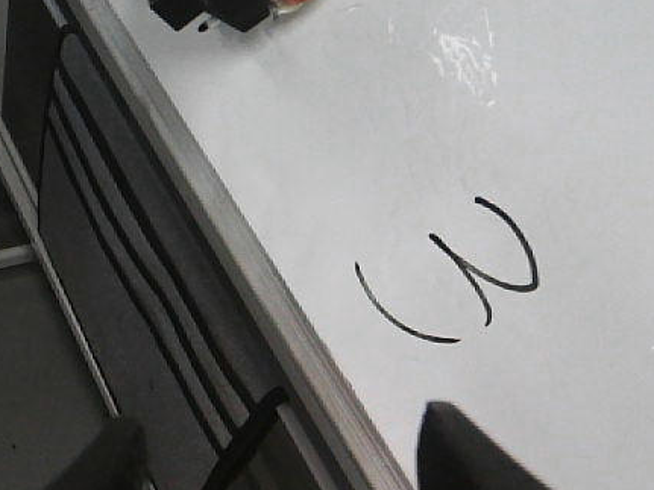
I need to know which is nearer the camera, the spot at 202,161 or the spot at 37,375.
Answer:
the spot at 202,161
What is the distance between the camera and the spot at 28,355?
Answer:
1.22 m
From this vantage point, how far off is the spot at 15,358?
Answer:
1.21 m
What's the range from the camera to the spot at 52,123?
Answer:
0.72 m
